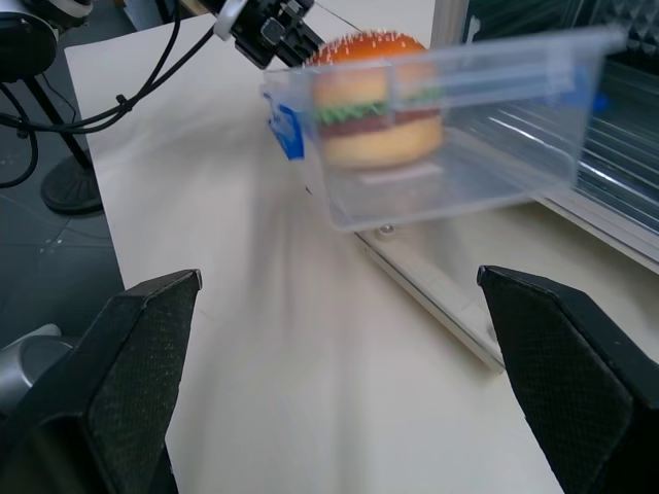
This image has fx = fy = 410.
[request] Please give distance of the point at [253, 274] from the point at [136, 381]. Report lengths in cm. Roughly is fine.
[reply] ~24 cm
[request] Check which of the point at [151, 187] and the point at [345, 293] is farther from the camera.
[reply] The point at [151, 187] is more distant.
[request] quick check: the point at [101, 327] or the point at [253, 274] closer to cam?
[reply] The point at [101, 327] is in front.
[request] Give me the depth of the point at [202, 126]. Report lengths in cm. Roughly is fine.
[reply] I'd say 44 cm.
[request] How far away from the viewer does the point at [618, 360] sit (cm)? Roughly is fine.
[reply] Looks like 6 cm.
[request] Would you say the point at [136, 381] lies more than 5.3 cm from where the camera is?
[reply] Yes.
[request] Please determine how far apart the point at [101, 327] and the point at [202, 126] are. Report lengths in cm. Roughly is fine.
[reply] I'd say 40 cm.
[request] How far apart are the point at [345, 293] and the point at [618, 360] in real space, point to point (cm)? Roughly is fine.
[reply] Looks like 23 cm.
